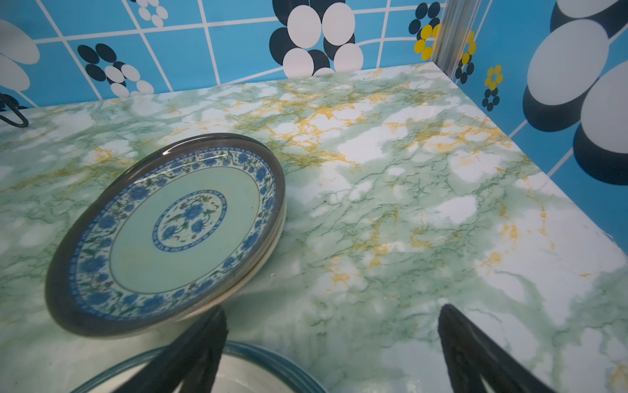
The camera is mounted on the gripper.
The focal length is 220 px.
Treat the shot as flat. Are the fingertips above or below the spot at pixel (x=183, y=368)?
above
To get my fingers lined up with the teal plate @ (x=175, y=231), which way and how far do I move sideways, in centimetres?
left by 12.1
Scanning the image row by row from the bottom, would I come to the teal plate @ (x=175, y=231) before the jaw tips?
no
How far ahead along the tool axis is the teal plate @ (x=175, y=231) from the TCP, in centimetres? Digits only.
7.9
